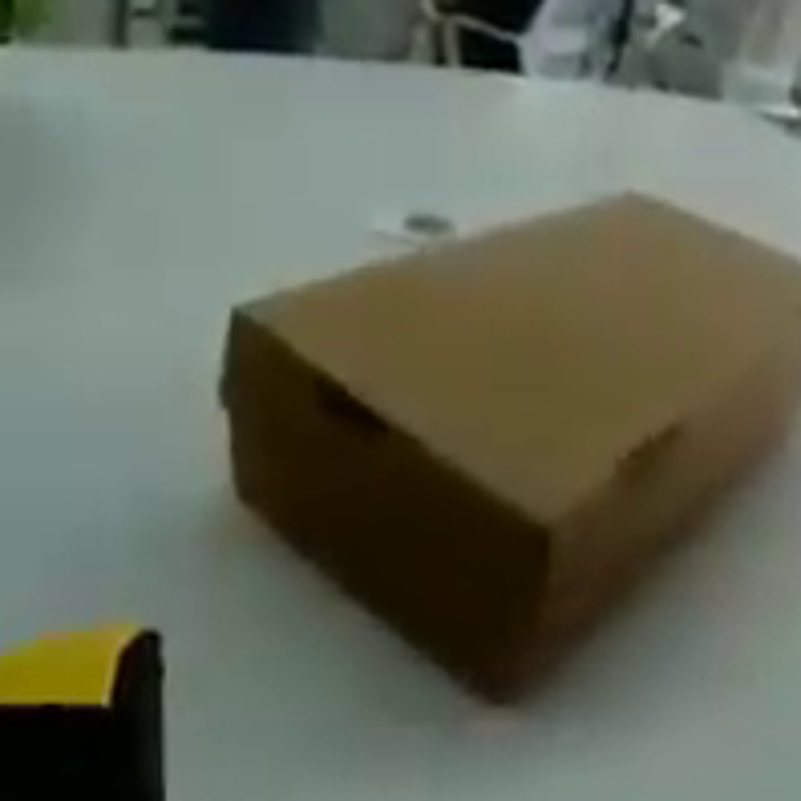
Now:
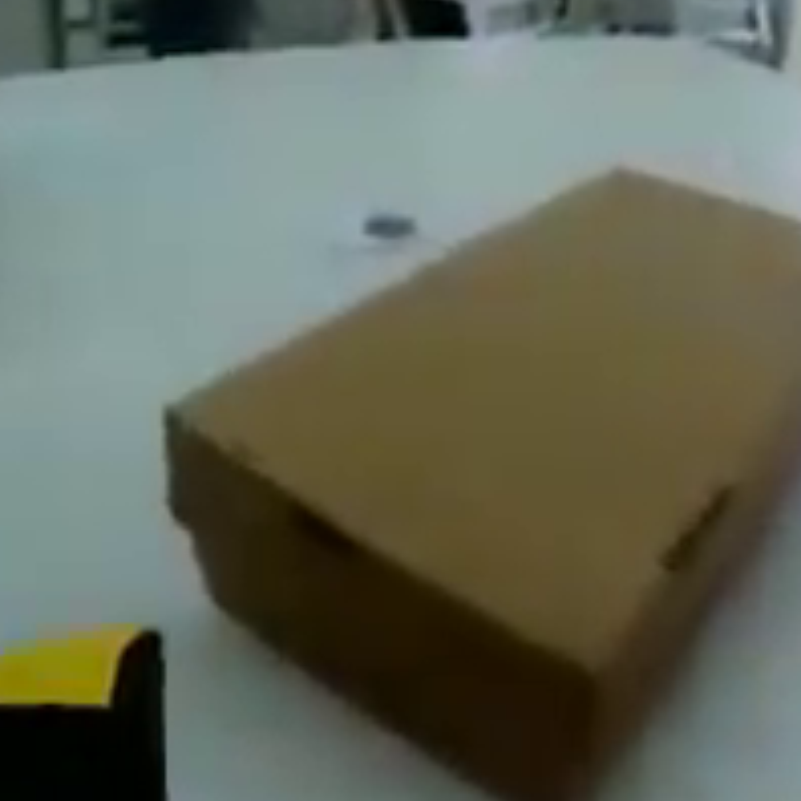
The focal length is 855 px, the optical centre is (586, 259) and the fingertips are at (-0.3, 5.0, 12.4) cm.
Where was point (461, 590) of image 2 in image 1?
[457, 459]
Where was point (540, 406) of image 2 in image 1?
[538, 346]
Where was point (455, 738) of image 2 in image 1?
[424, 623]
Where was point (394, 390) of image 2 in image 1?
[420, 319]
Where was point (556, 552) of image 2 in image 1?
[535, 445]
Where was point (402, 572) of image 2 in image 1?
[405, 438]
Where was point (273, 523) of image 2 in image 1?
[301, 405]
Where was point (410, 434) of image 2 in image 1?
[429, 350]
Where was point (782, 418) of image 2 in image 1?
[742, 387]
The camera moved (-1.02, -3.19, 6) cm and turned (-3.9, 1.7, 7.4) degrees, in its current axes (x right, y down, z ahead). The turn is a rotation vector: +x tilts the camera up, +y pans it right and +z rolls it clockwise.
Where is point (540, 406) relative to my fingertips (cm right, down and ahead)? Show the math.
Match in image 1: (538, 346)
Lens distortion: small
Without the rotation = (538, 346) rotated by (3.9, -1.7, -7.4) degrees = (521, 295)
Parallax in y = 295 - 406 = -111 px
Pixels from centre = 295 - 259 = 36 px
Depth = (focal length × move down - pixels from centre × move ahead) / parallax = (855 × (-3.19) - 36 × 6) / (-111) = (-2727.45 - 216) / (-111) = -2943.45 / (-111) = 26.5 cm
Right of the camera = (x - centre x) × depth / focal length = (540 - 586) × 26.5 / 855 = -1.4 cm
Down from the camera = (y - centre y) × depth / focal length = (406 - 259) × 26.5 / 855 = 4.6 cm
From the fingertips = (right, down, depth) - fingertips = (-1.4, 4.6, 26.5) - (-0.3, 5.0, 12.4) = (-1.1, -0.4, 14.1) cm
Is that point where the fingertips would close? no
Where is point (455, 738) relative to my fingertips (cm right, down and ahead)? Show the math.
Match in image 1: (424, 623)
Lens distortion: too large to triangulate
Depth ≈ 22.5 cm
Right of the camera ≈ -3.9 cm
Down from the camera ≈ 14.3 cm
From the fingertips = (right, down, depth) - fingertips = (-3.9, 14.3, 22.5) - (-0.3, 5.0, 12.4) = (-3.6, 9.3, 10.1) cm
Is that point where the fingertips would close? no
